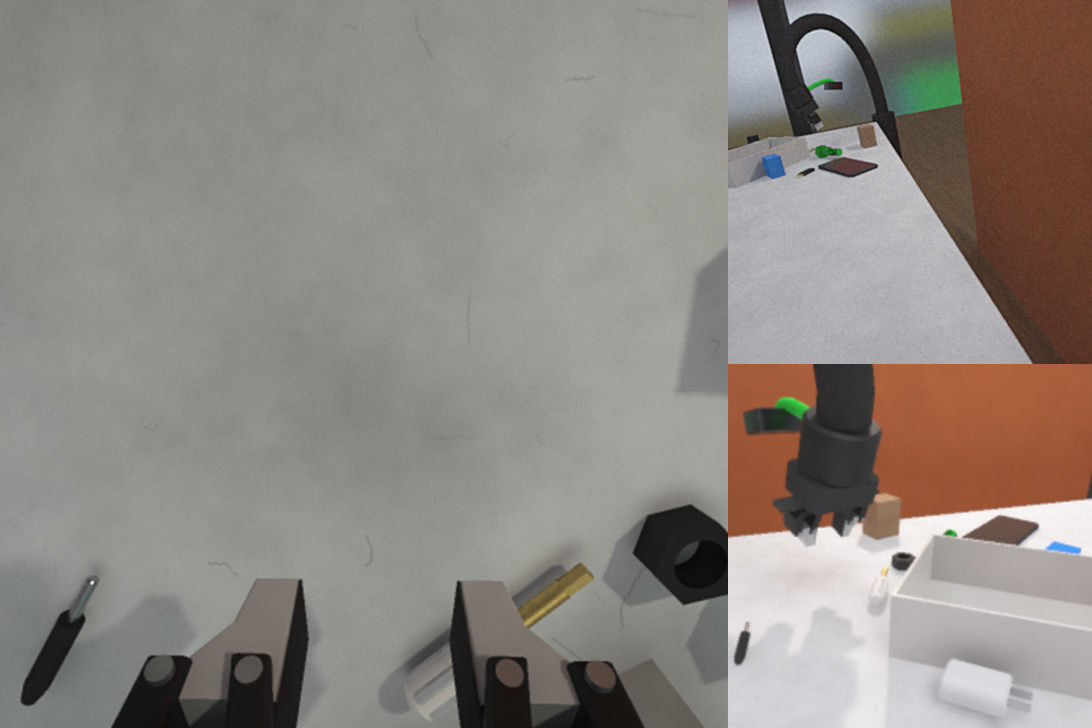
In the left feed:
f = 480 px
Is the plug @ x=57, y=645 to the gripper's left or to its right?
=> Left
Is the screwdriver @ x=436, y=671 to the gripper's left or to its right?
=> Right
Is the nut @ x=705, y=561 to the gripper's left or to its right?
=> Right
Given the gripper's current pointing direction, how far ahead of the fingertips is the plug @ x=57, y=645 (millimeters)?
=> 29 millimeters
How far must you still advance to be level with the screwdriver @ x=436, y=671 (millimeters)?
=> 26 millimeters
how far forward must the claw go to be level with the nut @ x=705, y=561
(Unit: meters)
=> 0.045 meters
